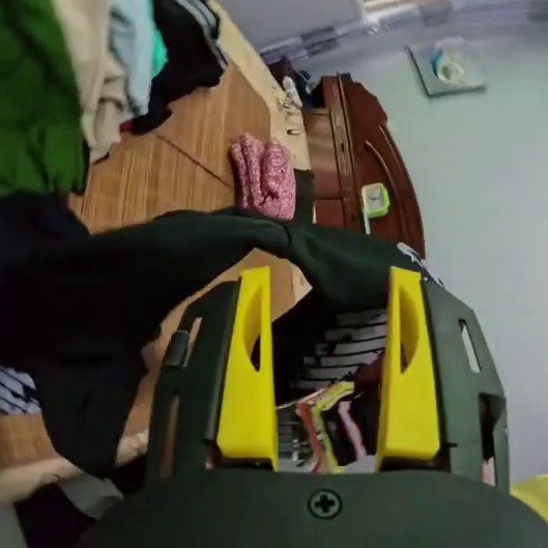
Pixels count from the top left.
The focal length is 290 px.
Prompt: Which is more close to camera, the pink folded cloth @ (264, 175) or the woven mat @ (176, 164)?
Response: The woven mat is in front.

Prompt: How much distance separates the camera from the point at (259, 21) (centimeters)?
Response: Roughly 170.0cm.

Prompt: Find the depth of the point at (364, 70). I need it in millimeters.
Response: The point at (364, 70) sits about 1927mm away.

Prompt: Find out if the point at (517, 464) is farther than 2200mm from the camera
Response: no

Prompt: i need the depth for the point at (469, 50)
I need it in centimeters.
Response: I'd say 153.1cm.

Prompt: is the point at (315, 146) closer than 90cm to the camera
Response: no

